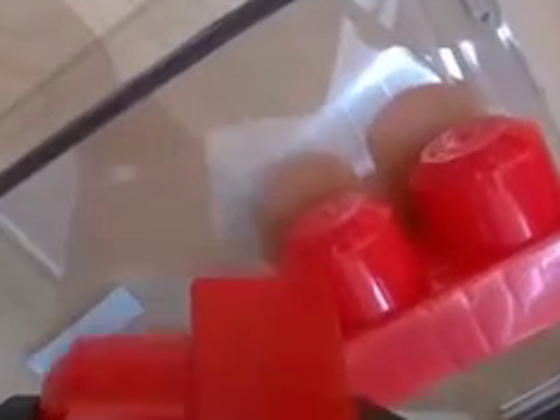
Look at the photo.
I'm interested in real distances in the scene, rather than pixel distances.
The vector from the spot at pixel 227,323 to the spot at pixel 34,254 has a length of 4 inches.
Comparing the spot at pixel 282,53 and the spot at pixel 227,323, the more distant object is the spot at pixel 282,53.
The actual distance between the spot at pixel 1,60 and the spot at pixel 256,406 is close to 4 inches.
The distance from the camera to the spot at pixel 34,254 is 7 inches.
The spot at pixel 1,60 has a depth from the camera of 6 inches.
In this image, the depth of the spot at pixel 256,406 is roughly 4 inches.
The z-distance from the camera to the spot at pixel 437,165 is 7 inches.
